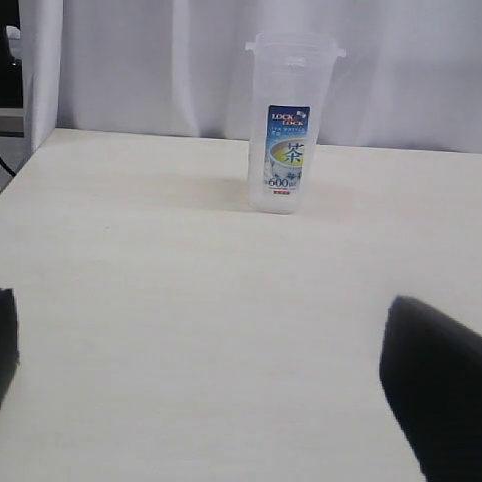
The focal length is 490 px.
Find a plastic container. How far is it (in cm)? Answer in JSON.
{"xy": [293, 62], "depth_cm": 42.9}
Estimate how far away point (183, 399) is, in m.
0.325
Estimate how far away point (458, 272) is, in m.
0.450
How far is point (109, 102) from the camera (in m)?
0.666
